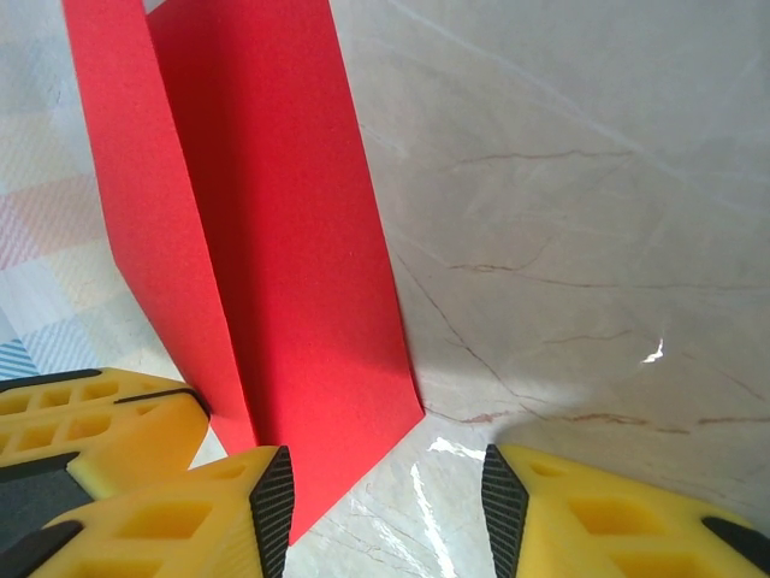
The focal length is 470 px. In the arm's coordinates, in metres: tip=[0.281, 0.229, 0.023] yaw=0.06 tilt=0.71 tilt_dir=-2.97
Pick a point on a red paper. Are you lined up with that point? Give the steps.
Red paper: pixel (303, 289)
Spot straight below the gripper: (429, 427)
Gap right in the image ≈ -0.032 m
Gap up in the image ≈ 0.024 m
Image right, in the arm's axes = (cos(yaw), sin(yaw)) = (cos(0.06), sin(0.06)) = (0.998, 0.060)
Image up, in the arm's axes = (-sin(yaw), cos(yaw)) = (-0.060, 0.998)
Move = gap right * image right + gap up * image up = -0.032 * (0.998, 0.060) + 0.024 * (-0.060, 0.998) = (-0.033, 0.022) m
New position = tip + move = (0.281, 0.229) + (-0.033, 0.022) = (0.248, 0.251) m
Length of the move = sqrt((-0.033)^2 + 0.022^2) = 0.040 m
Lined up (within 0.02 m)? 0.040 >= 0.02, so no
